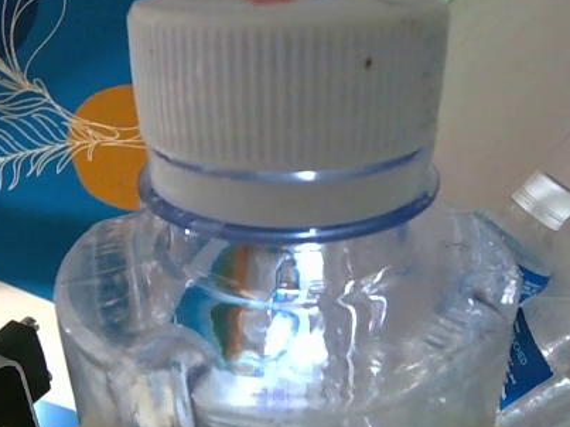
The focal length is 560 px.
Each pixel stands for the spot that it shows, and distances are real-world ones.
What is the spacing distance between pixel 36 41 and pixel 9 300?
316 millimetres

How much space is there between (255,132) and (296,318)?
0.073 feet

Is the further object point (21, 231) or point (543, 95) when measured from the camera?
point (21, 231)

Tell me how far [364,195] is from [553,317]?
0.732 ft

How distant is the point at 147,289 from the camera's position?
0.072 meters

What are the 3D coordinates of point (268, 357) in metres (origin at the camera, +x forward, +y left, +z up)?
(0.063, 0.002, -0.017)

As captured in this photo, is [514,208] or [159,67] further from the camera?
[514,208]

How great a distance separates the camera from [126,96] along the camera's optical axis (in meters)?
0.715

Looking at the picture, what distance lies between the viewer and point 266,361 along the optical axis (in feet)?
0.207

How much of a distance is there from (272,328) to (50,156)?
2.259 feet

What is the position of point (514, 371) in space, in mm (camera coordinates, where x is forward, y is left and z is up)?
(246, -103, -71)

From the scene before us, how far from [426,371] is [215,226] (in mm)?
30

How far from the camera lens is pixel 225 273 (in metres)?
0.067

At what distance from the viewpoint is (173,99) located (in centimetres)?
6.4

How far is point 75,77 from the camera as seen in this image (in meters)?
0.695

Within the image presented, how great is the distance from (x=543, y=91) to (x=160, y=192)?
0.412 metres

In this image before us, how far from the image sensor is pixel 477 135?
1.541 feet

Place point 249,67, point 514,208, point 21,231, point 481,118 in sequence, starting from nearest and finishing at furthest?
point 249,67 → point 514,208 → point 481,118 → point 21,231

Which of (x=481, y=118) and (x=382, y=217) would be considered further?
(x=481, y=118)

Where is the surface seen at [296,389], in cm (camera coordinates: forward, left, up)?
(6.1, -0.1, -2.0)

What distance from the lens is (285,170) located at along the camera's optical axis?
63mm

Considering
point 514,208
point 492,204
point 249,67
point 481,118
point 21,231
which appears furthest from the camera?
point 21,231

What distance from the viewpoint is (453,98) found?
53.4cm
